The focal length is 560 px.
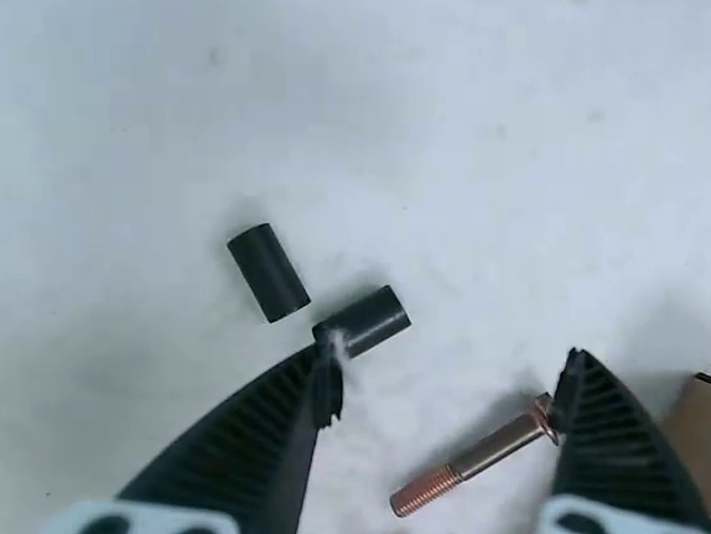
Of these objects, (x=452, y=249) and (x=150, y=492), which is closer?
(x=150, y=492)

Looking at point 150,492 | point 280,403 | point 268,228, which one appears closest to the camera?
point 150,492

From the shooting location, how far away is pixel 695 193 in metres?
0.208

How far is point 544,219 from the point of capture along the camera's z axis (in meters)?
0.211

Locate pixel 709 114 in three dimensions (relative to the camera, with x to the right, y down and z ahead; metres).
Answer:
(0.134, -0.058, 0.207)

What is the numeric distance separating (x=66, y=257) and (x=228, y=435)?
0.154m

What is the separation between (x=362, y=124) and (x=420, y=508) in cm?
15.0

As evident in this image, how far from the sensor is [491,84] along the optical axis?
210mm

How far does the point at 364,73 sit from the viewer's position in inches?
8.31

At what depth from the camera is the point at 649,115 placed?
208 millimetres

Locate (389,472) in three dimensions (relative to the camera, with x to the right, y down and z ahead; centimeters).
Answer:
(1.3, 8.0, 21.8)

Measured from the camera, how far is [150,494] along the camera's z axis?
83 millimetres

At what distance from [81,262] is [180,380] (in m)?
0.059

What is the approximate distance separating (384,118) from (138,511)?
16.7 centimetres

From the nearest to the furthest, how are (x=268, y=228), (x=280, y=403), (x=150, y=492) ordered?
(x=150, y=492), (x=280, y=403), (x=268, y=228)

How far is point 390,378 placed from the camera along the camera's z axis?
0.216 m

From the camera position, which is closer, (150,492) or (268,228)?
(150,492)

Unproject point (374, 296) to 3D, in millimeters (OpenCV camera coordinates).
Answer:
(7, 11, 201)

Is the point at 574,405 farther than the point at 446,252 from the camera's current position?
No

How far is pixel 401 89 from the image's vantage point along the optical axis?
8.30 inches

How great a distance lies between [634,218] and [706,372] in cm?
6.6

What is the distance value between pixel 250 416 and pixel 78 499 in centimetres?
16.3

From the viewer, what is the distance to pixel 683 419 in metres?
0.203
